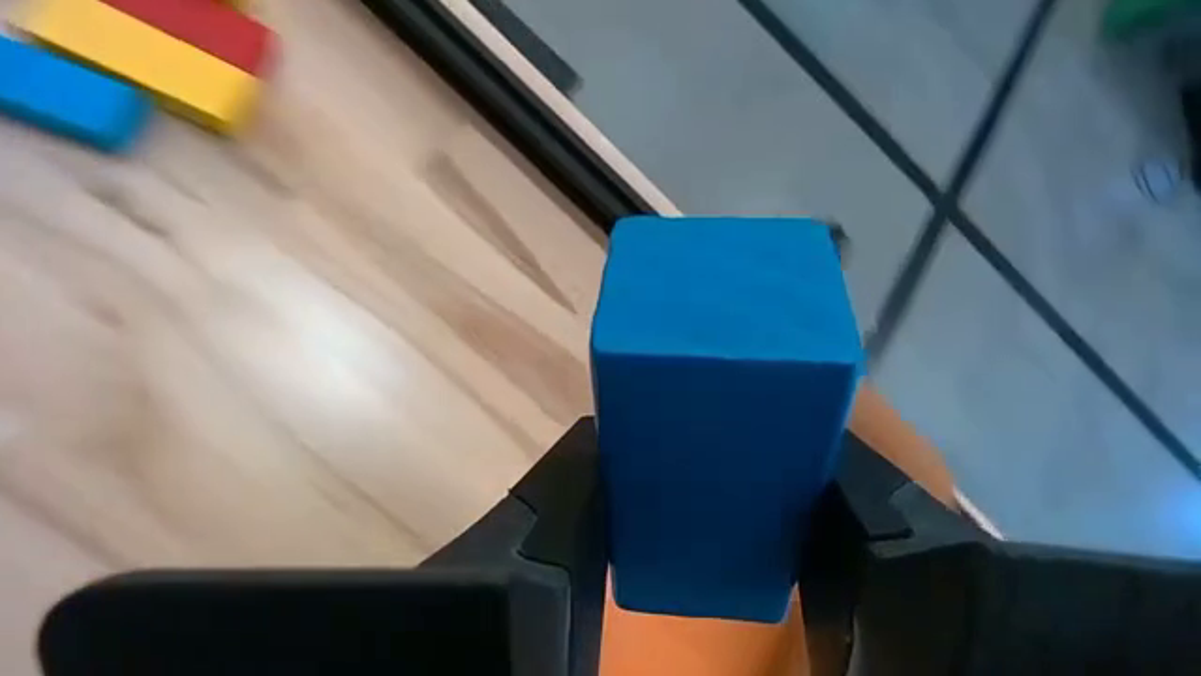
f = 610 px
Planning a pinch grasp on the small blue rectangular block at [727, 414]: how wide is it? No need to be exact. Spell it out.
One inch
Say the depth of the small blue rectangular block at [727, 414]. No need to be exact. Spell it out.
Three inches
